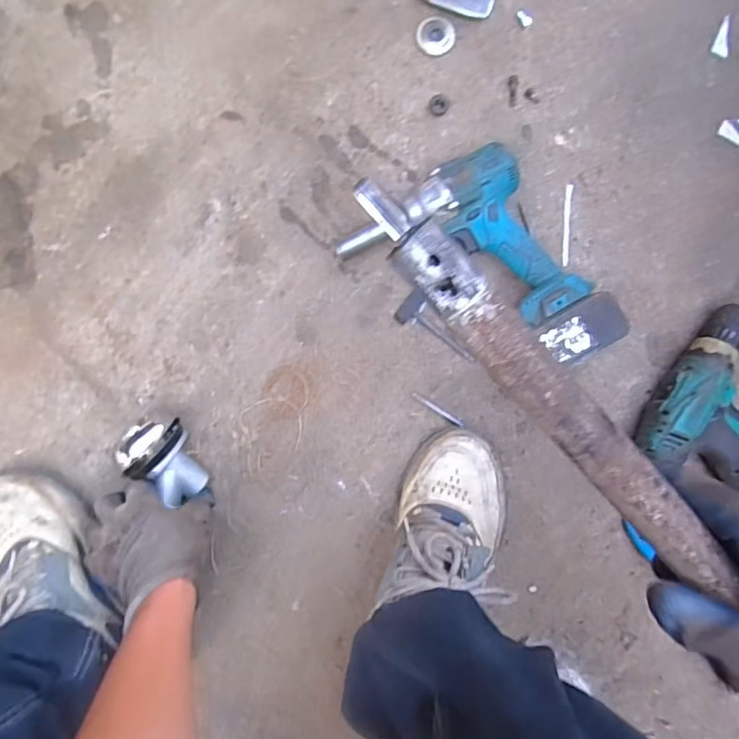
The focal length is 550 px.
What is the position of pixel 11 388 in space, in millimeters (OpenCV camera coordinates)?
(-380, 20, 584)

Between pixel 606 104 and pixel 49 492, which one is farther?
pixel 606 104

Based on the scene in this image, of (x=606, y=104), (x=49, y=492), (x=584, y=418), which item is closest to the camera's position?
(x=584, y=418)

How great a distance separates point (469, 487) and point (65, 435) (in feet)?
1.406

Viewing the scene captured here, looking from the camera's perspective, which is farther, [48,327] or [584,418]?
[48,327]

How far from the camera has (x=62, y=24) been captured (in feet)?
1.906

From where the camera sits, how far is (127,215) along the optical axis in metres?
0.592

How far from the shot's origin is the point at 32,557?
506mm

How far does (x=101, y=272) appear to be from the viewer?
0.593m

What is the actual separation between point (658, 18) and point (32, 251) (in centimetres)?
74.7

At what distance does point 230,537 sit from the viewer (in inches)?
23.23

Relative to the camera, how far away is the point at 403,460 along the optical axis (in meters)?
0.586

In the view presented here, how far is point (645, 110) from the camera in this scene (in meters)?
0.626

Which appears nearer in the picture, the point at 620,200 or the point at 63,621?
the point at 63,621

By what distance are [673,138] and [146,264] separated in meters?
0.606

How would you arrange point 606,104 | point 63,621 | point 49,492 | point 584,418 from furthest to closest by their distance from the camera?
point 606,104 > point 49,492 > point 63,621 > point 584,418

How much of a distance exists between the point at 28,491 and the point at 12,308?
0.631 feet

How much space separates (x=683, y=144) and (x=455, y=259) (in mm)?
561

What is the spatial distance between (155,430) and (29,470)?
15.2 cm

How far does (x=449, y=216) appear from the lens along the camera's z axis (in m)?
0.557

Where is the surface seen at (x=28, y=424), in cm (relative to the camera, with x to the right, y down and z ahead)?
(-36.3, 5.9, 58.6)

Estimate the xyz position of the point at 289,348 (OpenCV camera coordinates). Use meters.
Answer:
(-0.088, -0.023, 0.601)

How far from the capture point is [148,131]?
59.3cm
